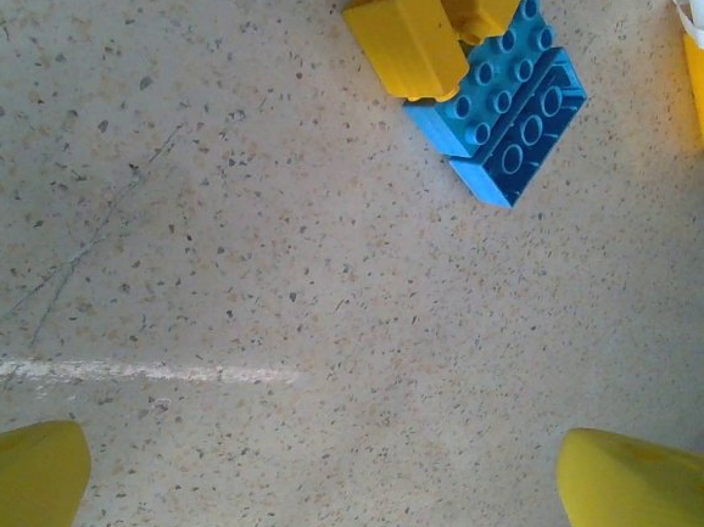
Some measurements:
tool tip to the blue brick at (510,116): 17 centimetres
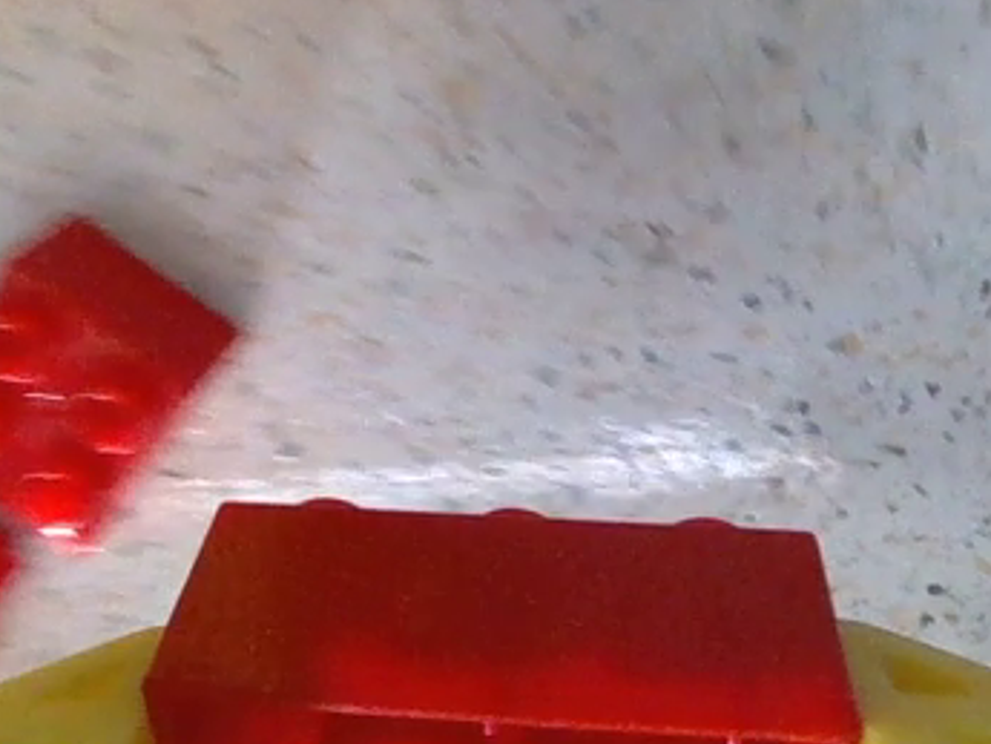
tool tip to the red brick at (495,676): 2 centimetres
